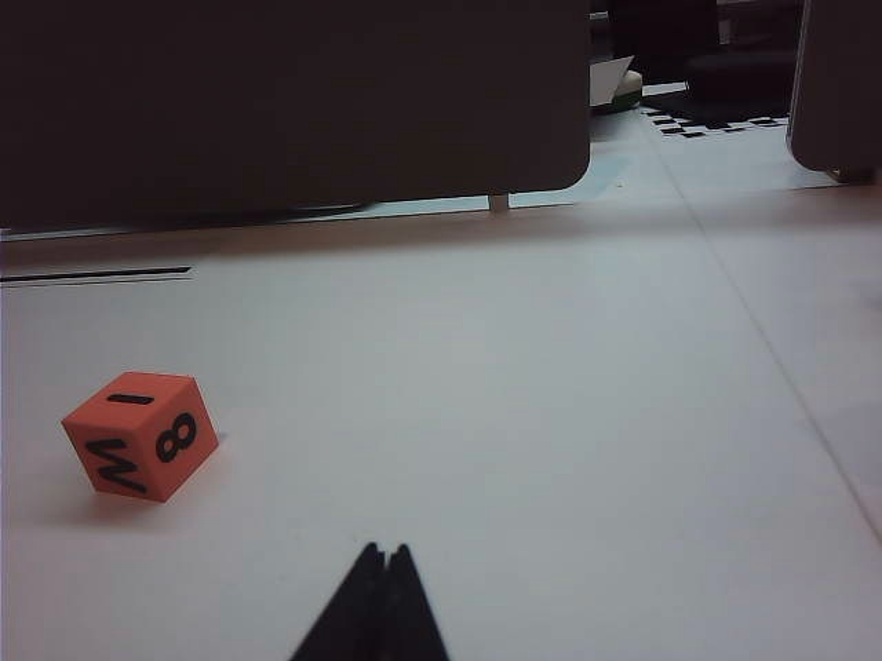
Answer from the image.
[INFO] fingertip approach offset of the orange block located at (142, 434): 7 inches.
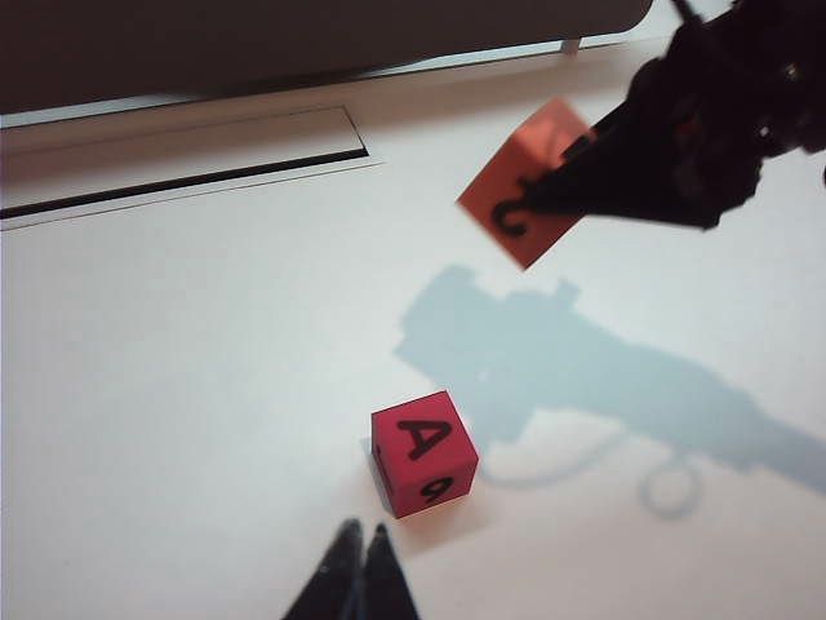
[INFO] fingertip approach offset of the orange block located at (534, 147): 8 inches.
